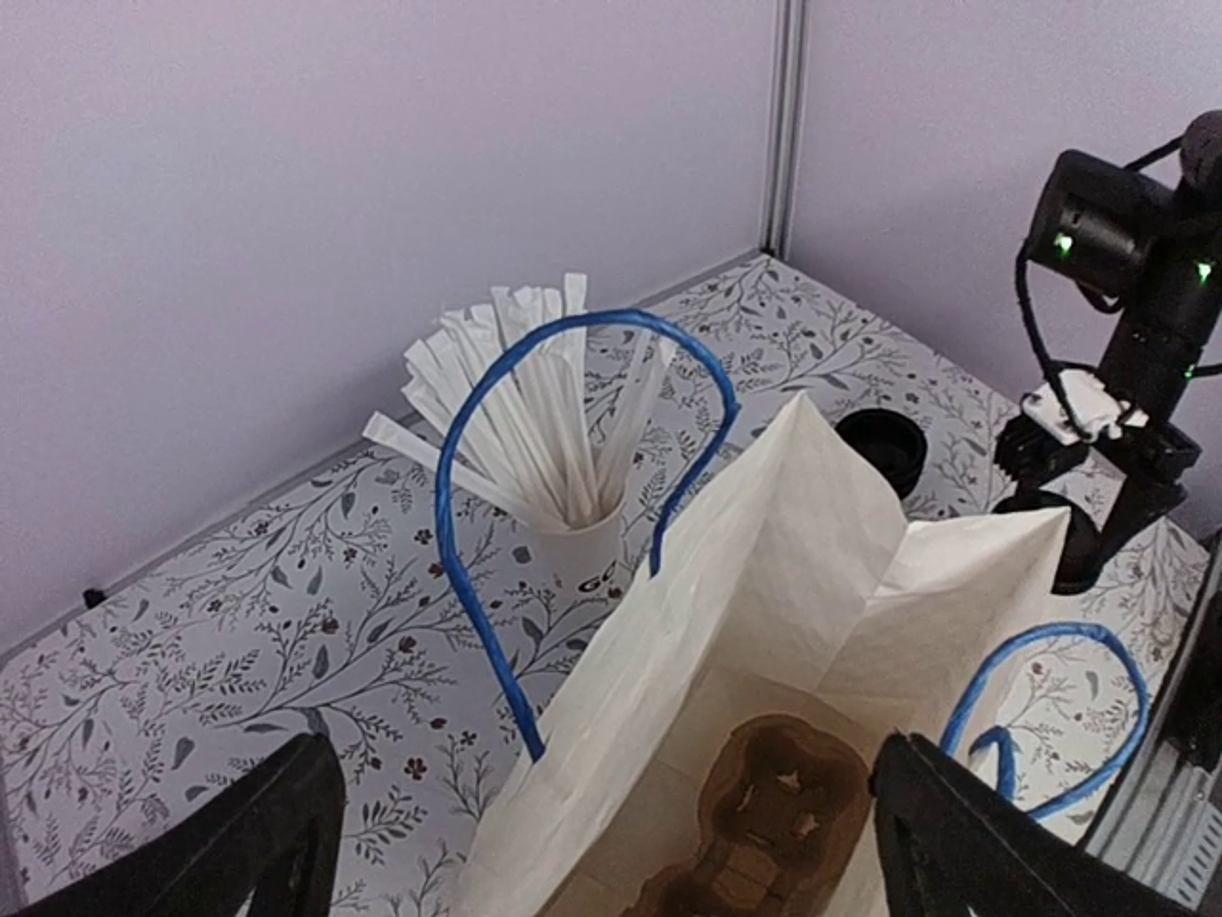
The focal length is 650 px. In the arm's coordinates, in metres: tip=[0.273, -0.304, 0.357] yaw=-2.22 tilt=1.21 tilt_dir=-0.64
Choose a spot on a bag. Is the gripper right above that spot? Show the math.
Bag: at (799, 600)
Going straight down, the gripper lands at: (617, 909)
Offset right in the picture ≈ 0.099 m
Offset up in the picture ≈ 0.146 m
Picture right, in the arm's axes = (cos(yaw), sin(yaw)) = (cos(-2.22), sin(-2.22)) = (-0.605, -0.797)
Picture up, in the arm's axes = (-sin(yaw), cos(yaw)) = (0.797, -0.605)
Move = offset right × picture right + offset up × picture up = 0.099 × (-0.605, -0.797) + 0.146 × (0.797, -0.605) = (0.056, -0.167) m
Goal = tip + move = (0.273, -0.304) + (0.056, -0.167) = (0.329, -0.471) m
Length of the move = √(0.056² + (-0.167)²) = 0.176 m
Lined up (within 0.02 m)? 0.176 ≥ 0.02, so no
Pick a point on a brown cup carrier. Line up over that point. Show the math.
Brown cup carrier: at (787, 788)
Going straight down, the gripper lands at: (617, 909)
Offset right in the picture ≈ 0.116 m
Offset up in the picture ≈ 0.077 m
Picture right, in the arm's axes = (cos(yaw), sin(yaw)) = (cos(-2.22), sin(-2.22)) = (-0.605, -0.797)
Picture up, in the arm's axes = (-sin(yaw), cos(yaw)) = (0.797, -0.605)
Move = offset right × picture right + offset up × picture up = 0.116 × (-0.605, -0.797) + 0.077 × (0.797, -0.605) = (-0.009, -0.139) m
Goal = tip + move = (0.273, -0.304) + (-0.009, -0.139) = (0.264, -0.443) m
Length of the move = √((-0.009)² + (-0.139)²) = 0.139 m
Lined up before moving (within 0.02 m)? 0.139 ≥ 0.02, so no
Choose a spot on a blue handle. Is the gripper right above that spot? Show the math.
Blue handle: at (655, 554)
Going straight down, the gripper lands at: (617, 909)
Offset right in the picture ≈ 0.014 m
Offset up in the picture ≈ 0.099 m
Picture right, in the arm's axes = (cos(yaw), sin(yaw)) = (cos(-2.22), sin(-2.22)) = (-0.605, -0.797)
Picture up, in the arm's axes = (-sin(yaw), cos(yaw)) = (0.797, -0.605)
Move = offset right × picture right + offset up × picture up = 0.014 × (-0.605, -0.797) + 0.099 × (0.797, -0.605) = (0.070, -0.071) m
Goal = tip + move = (0.273, -0.304) + (0.070, -0.071) = (0.343, -0.375) m
Length of the move = √(0.070² + (-0.071)²) = 0.100 m
Lined up (within 0.02 m)? 0.100 ≥ 0.02, so no
